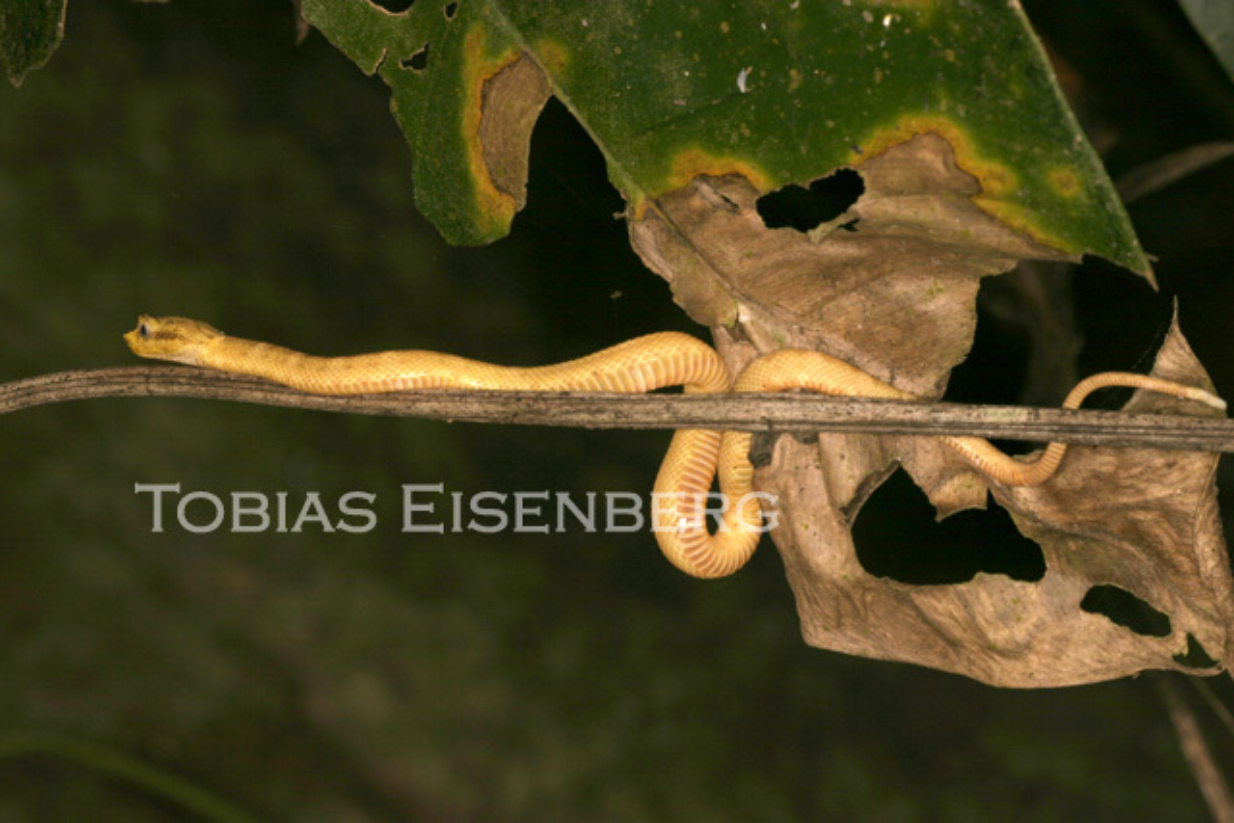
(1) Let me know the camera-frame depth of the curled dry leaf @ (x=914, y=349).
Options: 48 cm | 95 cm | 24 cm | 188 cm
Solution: 24 cm
